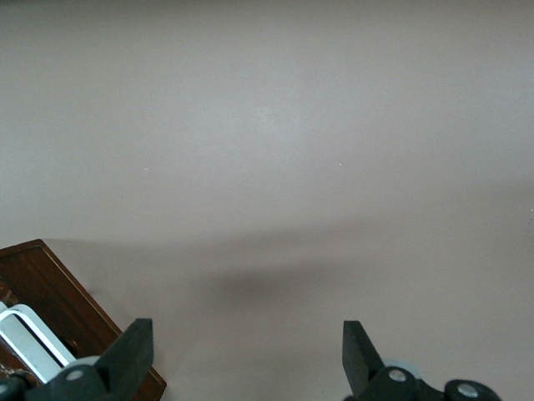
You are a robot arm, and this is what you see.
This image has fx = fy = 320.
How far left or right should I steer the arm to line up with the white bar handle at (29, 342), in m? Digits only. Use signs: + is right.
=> -0.297
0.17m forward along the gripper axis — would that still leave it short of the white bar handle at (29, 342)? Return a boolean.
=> True
